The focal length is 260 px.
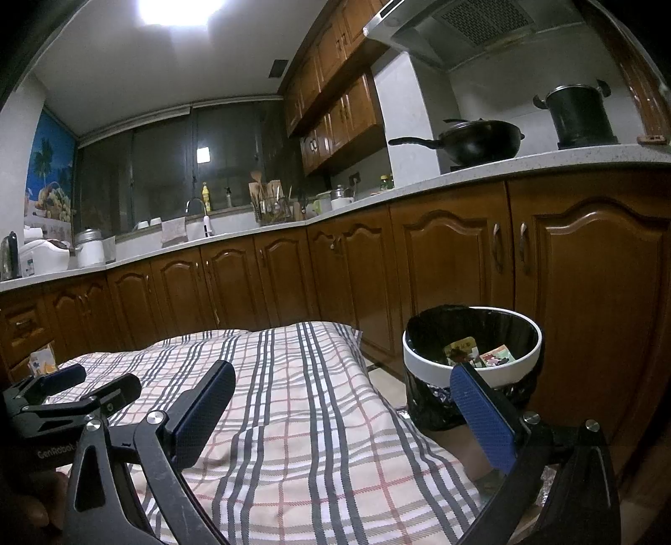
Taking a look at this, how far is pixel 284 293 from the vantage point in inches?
65.38

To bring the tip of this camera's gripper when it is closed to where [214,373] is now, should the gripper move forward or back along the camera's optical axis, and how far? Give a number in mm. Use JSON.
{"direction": "back", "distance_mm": 34}

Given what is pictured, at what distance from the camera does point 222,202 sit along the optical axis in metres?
1.937

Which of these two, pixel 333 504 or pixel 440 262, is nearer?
pixel 333 504

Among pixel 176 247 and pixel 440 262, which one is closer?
pixel 440 262

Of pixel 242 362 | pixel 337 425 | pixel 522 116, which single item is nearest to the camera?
pixel 337 425

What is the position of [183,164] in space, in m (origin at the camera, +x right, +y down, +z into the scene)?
(-1.427, -1.120, 1.816)

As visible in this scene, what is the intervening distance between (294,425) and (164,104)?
9.123 feet

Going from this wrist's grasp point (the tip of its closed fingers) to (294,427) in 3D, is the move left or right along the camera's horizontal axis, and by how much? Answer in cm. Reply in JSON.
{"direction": "left", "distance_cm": 4.7}

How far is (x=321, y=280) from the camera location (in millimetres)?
1619

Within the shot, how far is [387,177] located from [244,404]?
1609mm

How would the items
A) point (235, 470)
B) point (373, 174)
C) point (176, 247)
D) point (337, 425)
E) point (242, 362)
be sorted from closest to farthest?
point (235, 470) < point (337, 425) < point (242, 362) < point (176, 247) < point (373, 174)

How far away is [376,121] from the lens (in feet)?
3.831

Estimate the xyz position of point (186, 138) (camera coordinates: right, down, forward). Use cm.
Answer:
(-144.3, -139.2, 178.5)

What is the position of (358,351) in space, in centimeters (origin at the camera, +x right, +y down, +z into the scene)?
(2.9, 11.0, 44.4)

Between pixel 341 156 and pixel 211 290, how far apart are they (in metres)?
1.301

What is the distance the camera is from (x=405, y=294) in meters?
0.899

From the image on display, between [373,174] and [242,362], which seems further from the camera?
[373,174]

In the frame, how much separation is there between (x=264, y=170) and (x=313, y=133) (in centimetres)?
57.4

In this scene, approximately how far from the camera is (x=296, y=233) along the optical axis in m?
1.647

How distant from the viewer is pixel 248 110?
77.55 inches

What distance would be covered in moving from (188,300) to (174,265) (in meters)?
0.233

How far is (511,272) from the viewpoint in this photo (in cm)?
50.2

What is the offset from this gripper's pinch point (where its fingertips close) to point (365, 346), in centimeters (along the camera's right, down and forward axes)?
(11.9, 25.7, 116.6)

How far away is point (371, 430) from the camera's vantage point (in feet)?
0.671

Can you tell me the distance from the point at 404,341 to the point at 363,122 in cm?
137.1

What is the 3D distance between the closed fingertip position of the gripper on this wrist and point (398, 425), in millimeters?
123
